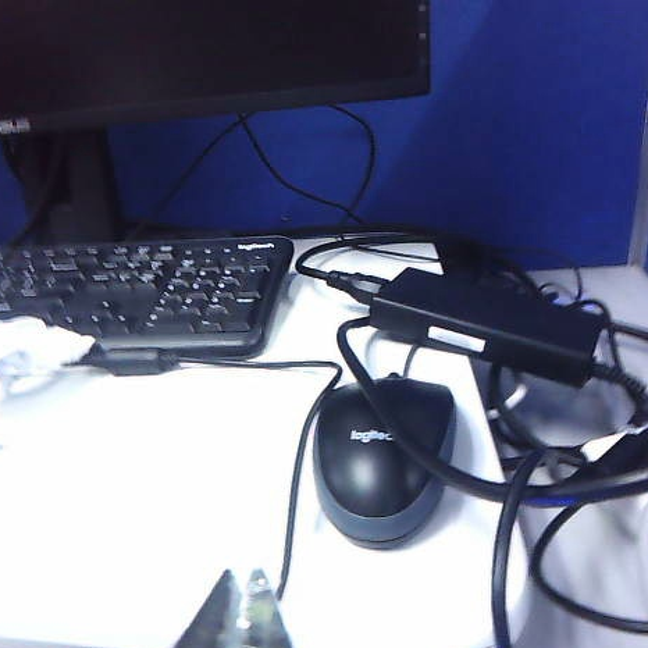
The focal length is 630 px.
how far sideways is the power brick at (494, 324) from the tool tip
Reply in plain English.
The lateral shift required before the jaws line up with the power brick at (494, 324) is 11.7 cm to the right.

The bluish-white ball at (7, 355) on the left side of the tool? (yes/no)
yes

Where is the mouse at (378, 460) left-right relative to the gripper fingers, and how far? Reply in plain English.
The sideways correction needed to align the end effector with the mouse at (378, 460) is 3.8 cm to the right.

